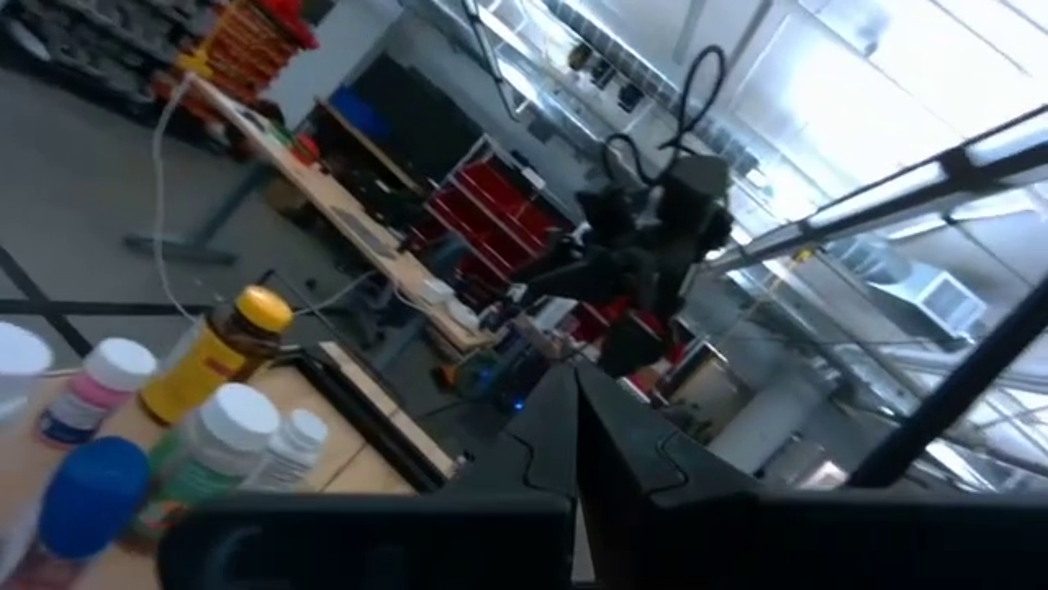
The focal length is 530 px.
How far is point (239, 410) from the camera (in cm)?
36.2
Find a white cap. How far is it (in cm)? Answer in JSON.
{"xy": [238, 412], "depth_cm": 35.9}
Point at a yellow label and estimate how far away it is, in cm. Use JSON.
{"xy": [202, 366], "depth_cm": 45.9}
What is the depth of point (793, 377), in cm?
410.0
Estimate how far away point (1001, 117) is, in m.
2.094
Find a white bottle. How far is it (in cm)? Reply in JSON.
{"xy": [292, 451], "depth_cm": 46.4}
